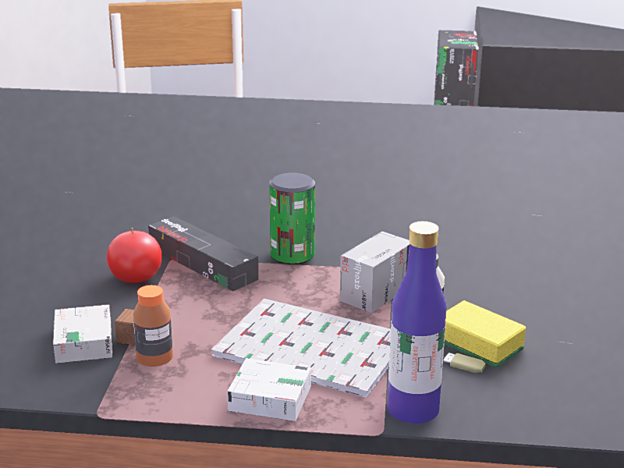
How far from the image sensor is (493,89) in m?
3.404

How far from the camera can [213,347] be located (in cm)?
128.4

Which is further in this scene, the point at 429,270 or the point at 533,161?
the point at 533,161

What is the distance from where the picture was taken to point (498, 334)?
4.175 feet

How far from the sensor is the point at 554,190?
69.43 inches

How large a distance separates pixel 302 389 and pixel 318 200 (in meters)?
0.592

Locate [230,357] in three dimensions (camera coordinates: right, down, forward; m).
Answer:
(-0.101, 0.153, 1.274)

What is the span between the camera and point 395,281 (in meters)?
1.408

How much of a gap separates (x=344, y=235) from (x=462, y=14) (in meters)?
2.472

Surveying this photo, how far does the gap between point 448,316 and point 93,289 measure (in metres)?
0.497

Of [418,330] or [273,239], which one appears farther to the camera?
[273,239]

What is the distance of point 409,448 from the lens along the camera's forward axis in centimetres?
114.7

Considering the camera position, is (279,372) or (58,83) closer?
(279,372)

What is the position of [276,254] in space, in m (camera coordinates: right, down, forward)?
(-0.052, 0.030, 1.506)

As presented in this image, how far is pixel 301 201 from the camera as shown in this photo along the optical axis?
1.462 metres

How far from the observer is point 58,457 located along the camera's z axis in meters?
2.537

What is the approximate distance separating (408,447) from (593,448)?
201 mm
